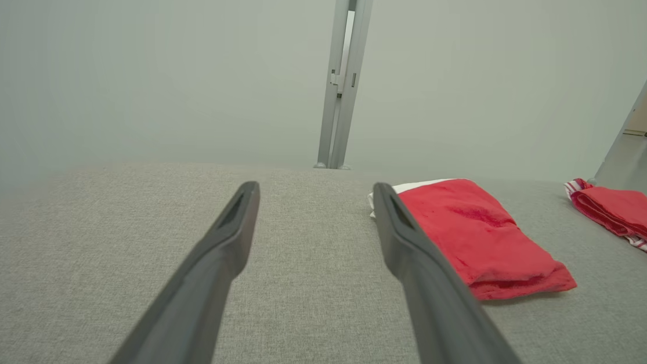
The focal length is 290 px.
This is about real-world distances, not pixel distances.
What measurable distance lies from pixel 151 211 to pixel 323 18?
58.5 cm

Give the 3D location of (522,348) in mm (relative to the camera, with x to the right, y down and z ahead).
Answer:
(168, 140, 243)

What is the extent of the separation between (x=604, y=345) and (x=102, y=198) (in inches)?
22.10

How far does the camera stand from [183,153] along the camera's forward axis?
2.532ft

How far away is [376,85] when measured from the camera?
2.466 ft

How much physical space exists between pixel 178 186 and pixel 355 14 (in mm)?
571

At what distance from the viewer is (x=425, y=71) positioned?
0.75 meters

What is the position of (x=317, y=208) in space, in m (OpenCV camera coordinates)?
(-0.008, 0.035, 0.376)

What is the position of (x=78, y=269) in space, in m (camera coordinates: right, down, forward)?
(-0.228, 0.082, 0.245)

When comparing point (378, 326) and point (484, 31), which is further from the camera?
point (484, 31)

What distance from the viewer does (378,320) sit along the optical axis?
0.801 feet

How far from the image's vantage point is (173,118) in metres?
0.72

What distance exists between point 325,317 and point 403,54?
686 millimetres

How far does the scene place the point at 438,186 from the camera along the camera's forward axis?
1.201 feet

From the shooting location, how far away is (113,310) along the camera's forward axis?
0.22m

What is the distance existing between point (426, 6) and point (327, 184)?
1.778 feet

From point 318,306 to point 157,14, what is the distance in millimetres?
715

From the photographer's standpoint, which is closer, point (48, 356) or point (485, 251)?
point (48, 356)

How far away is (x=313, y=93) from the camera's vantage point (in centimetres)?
75.0

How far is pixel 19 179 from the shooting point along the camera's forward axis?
72.6 cm

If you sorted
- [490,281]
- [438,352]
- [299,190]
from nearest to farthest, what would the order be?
[438,352] < [490,281] < [299,190]

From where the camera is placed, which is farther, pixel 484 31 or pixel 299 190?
pixel 484 31

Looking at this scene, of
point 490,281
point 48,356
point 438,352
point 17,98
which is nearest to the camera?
point 438,352
